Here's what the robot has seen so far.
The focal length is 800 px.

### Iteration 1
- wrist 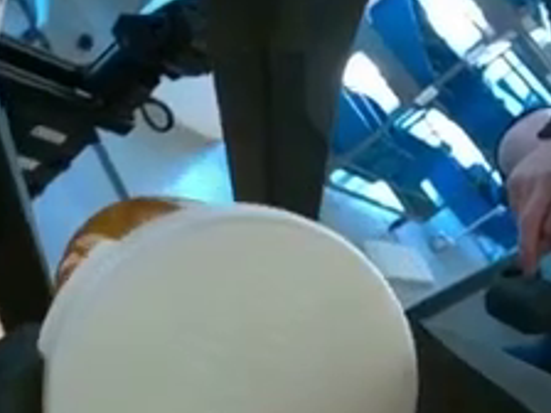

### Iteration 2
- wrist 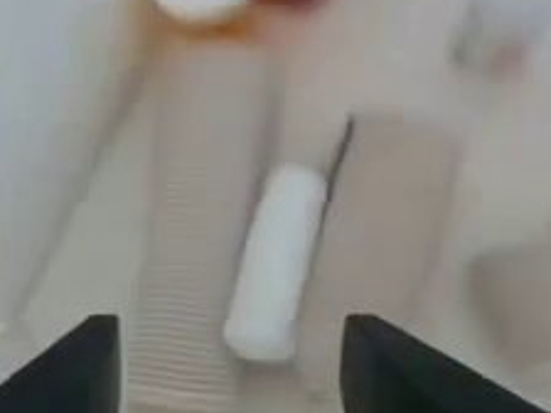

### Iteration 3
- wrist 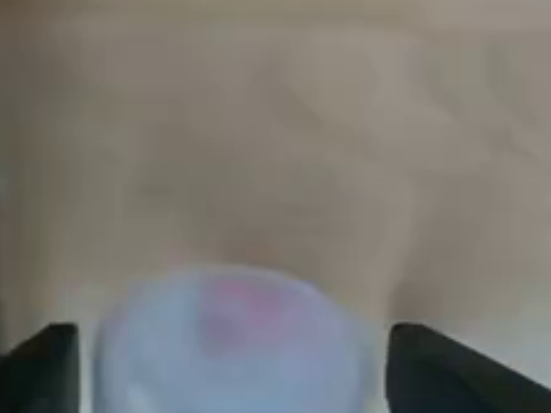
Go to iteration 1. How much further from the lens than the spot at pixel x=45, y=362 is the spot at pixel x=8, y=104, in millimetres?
About 641 mm

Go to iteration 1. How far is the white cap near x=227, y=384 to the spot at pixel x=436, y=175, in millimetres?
About 3715 mm

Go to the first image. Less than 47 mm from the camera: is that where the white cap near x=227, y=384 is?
No

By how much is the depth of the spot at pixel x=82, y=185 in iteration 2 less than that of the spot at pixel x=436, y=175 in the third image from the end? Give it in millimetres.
3362 mm

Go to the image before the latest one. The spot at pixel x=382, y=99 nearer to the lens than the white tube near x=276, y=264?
No

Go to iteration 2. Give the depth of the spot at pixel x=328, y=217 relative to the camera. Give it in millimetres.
About 346 mm

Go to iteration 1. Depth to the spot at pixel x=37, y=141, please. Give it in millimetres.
About 773 mm

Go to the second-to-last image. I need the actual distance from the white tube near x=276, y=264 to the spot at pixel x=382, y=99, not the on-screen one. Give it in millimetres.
About 108 mm

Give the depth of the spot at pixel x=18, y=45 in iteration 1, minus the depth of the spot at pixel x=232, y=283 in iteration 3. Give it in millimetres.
643 mm

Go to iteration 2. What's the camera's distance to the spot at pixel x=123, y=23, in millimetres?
About 357 mm

